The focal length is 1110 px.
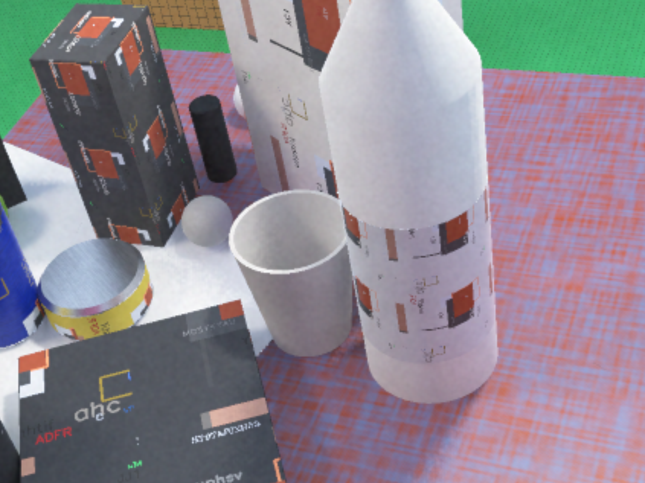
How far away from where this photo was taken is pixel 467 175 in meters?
0.63

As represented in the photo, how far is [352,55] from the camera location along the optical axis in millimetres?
591

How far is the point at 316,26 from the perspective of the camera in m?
0.74

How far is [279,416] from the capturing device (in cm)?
75.2

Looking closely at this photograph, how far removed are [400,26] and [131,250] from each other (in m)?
0.35

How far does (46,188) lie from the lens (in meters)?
0.98

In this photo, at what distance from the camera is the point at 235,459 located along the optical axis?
689mm

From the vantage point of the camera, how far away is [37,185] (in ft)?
3.24

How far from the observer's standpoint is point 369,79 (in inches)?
23.13

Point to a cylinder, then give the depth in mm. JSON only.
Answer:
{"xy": [212, 137], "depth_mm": 918}

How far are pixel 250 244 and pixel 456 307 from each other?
6.39 inches

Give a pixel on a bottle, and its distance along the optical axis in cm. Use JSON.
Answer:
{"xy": [412, 177], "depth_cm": 61.5}

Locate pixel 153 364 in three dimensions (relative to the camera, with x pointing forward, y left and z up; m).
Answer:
(0.758, 0.116, -0.085)

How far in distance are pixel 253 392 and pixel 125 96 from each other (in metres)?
0.24

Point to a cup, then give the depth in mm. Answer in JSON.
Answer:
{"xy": [304, 294], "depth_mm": 734}

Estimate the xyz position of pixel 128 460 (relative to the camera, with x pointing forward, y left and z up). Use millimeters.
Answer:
(699, 123, -140)
